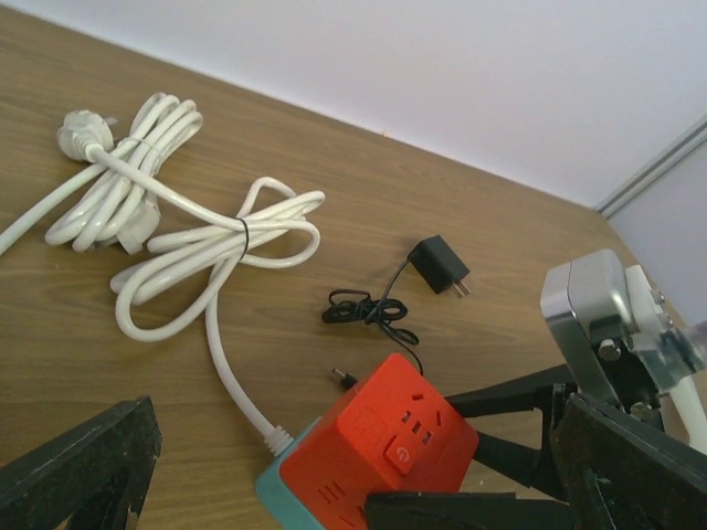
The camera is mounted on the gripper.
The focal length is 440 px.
Using a camera frame where z increases straight out from the lens, is the z value of the black plug at (433, 256) smaller than that of the red cube socket at (391, 436)? no
Would the black plug at (433, 256) need a longer hook than the red cube socket at (391, 436) to pull it in to the camera? yes
